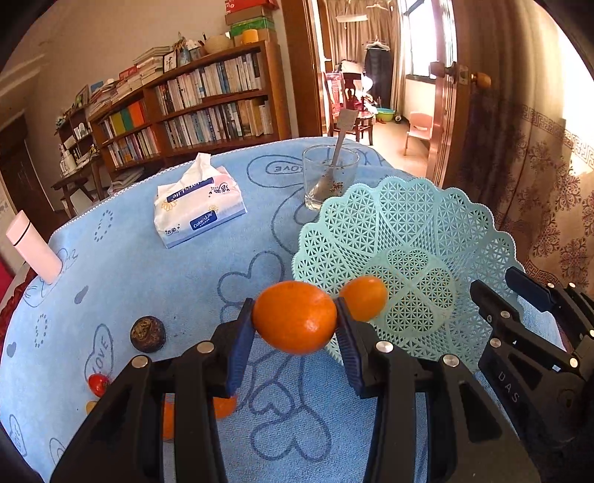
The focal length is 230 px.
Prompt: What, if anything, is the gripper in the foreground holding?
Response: The gripper is holding a round orange fruit between its black fingers.

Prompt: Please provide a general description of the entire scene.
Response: A robotic gripper is working above a table covered with a blue cloth, on which there are fruits, a pale openwork bowl, a glass and a packet of tissues. Behind the table stand wooden bookshelves filled with books, and an open door leads to another room. A patterned curtain hangs on the right side.

Prompt: how far away is the fuzzy blue worktop @ <149, 268> from the camera in this shot
Response: 0.260 m.

Prompt: How far does the camera sit from point <387, 187>?
Response: 0.234 m.

Prompt: What's the depth to the dark wrinkled round fruit @ <147, 333>?
Response: 0.178 m.

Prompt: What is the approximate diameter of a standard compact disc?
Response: A standard compact disc is approximately 12 centimetres in diameter.

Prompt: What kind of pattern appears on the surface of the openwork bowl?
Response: The bowl has a lace-like pattern of small perforations.

